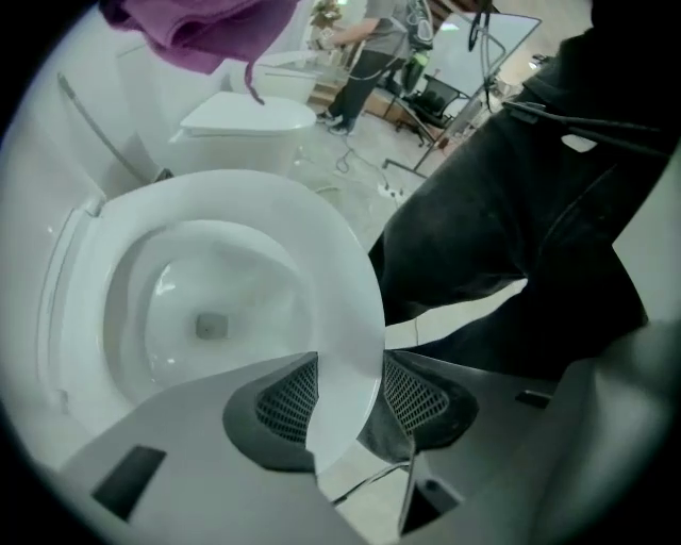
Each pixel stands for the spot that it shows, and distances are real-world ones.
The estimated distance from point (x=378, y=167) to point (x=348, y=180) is 0.379 m.
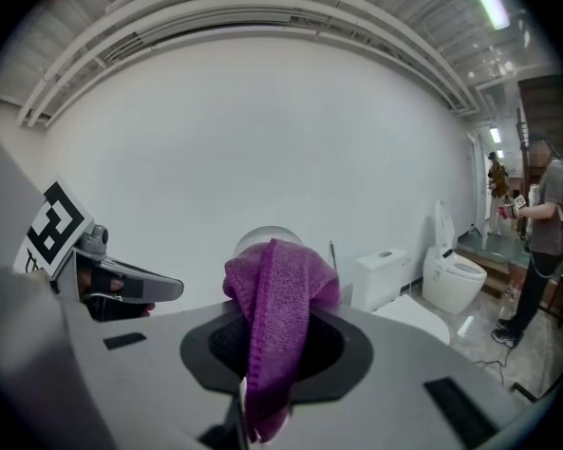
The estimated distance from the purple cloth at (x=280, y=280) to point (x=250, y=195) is 0.853 m.
